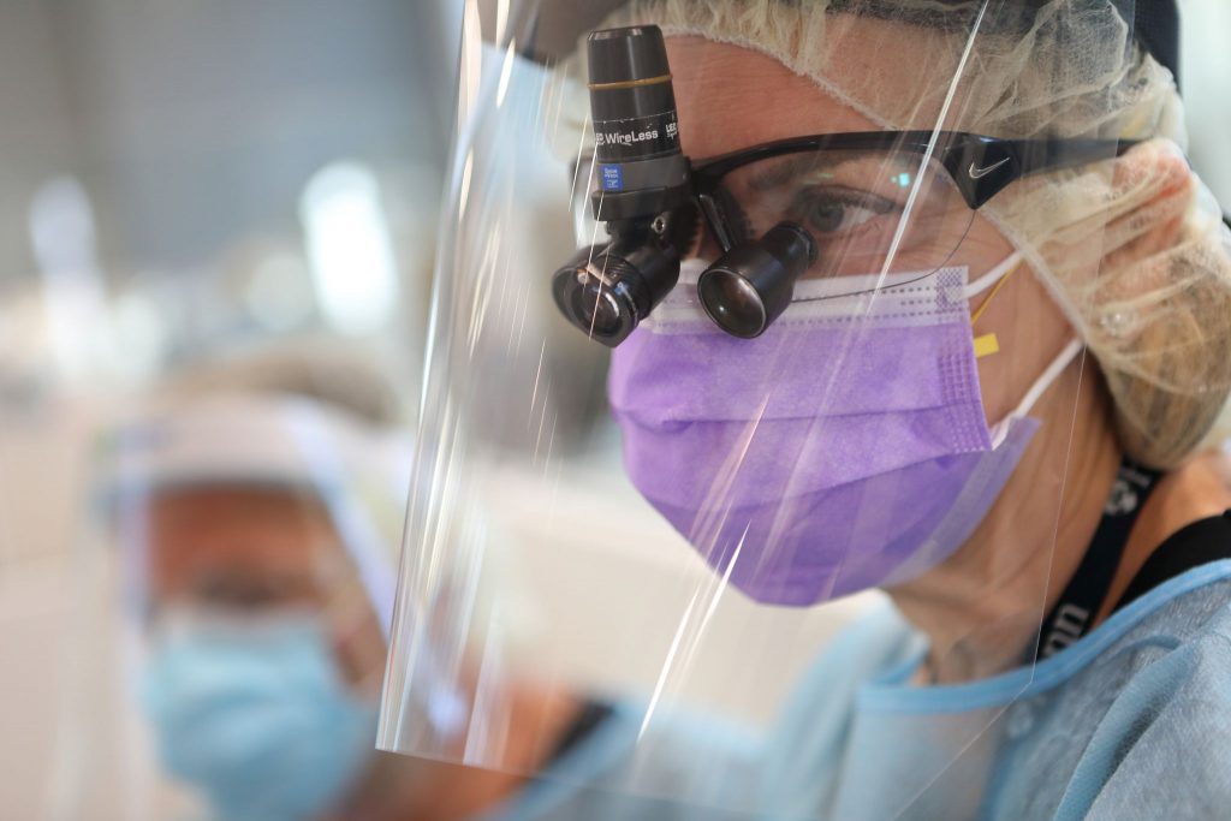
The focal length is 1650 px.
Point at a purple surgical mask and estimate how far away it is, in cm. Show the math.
Pixel: (820, 432)
Endpoints: (624, 444), (1034, 421)
Apparent span = sqrt((1034 - 624)^2 + (444 - 421)^2) = 411 px
True span ≈ 12.6 cm
Depth = focal length * true span / apparent span = 1650 * 12.6 / 411 = 50.6 cm
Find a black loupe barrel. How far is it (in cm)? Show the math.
Pixel: (634, 124)
Endpoints: (626, 29), (642, 218)
Apparent span = sqrt((642 - 626)^2 + (218 - 29)^2) = 190 px
True span ≈ 5.6 cm
Depth = focal length * true span / apparent span = 1650 * 5.6 / 190 = 48.6 cm
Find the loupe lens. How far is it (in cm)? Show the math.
Pixel: (614, 289)
Endpoints: (560, 310), (678, 262)
Apparent span = sqrt((678 - 560)^2 + (310 - 262)^2) = 127 px
True span ≈ 3.8 cm
Depth = focal length * true span / apparent span = 1650 * 3.8 / 127 = 49.4 cm
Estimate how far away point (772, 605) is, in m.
0.515
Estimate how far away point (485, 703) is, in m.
0.535
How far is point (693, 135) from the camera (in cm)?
50.2
